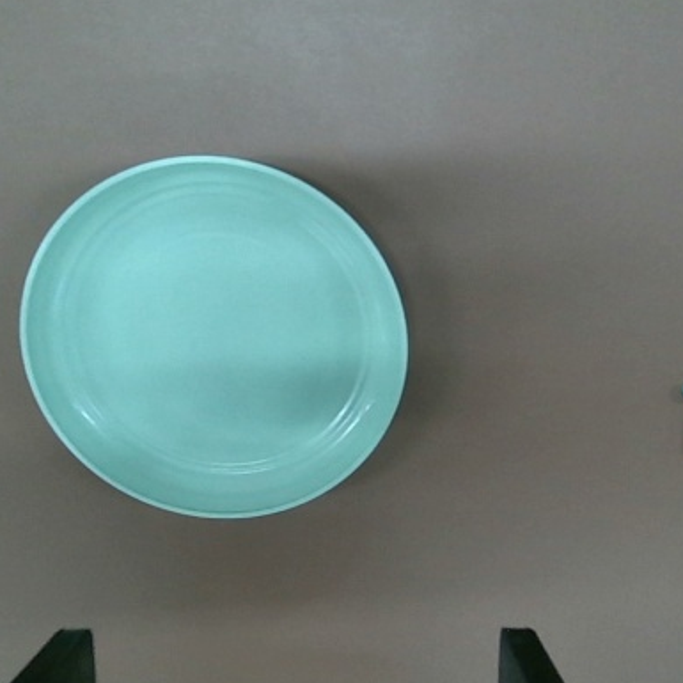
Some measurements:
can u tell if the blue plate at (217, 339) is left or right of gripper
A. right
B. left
B
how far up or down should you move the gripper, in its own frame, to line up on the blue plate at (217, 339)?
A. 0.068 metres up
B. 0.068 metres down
A
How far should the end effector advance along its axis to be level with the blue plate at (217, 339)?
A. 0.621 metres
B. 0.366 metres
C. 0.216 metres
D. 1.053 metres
C
